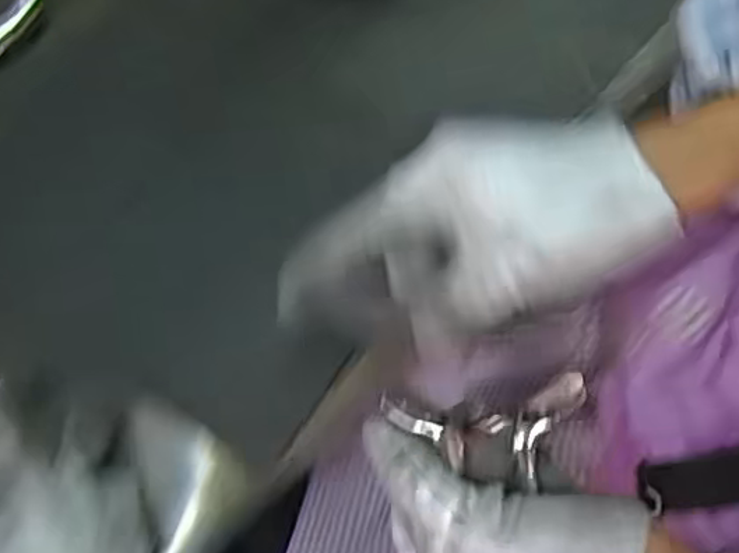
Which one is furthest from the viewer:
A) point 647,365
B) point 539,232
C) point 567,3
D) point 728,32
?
point 567,3

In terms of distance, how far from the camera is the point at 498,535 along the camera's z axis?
11.68 inches

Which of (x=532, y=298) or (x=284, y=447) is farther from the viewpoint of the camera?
(x=284, y=447)

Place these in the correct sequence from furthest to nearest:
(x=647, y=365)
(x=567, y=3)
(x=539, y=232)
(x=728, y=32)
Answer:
(x=567, y=3)
(x=647, y=365)
(x=728, y=32)
(x=539, y=232)

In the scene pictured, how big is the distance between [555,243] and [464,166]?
0.041 meters

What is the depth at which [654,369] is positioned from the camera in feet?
1.302

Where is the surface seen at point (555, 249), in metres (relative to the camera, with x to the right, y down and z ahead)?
(0.061, -0.009, 0.293)

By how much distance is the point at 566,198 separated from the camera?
0.961ft

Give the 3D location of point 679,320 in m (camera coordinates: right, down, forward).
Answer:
(0.137, 0.019, 0.395)

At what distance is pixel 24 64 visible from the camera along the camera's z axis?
1.473 ft

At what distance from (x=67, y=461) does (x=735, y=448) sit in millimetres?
274

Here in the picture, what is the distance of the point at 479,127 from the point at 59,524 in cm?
22.5

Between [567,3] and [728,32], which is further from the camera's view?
[567,3]

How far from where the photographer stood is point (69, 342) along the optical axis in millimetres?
421

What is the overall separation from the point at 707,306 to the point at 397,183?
0.545 feet

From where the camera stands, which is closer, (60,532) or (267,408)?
(60,532)

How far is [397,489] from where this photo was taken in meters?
0.307

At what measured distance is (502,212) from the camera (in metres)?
0.293

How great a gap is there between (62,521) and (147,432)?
77 mm

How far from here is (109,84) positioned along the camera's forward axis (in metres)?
0.444

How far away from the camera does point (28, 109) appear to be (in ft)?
1.443

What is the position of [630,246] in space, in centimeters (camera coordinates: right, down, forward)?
(8.7, -1.0, 29.7)
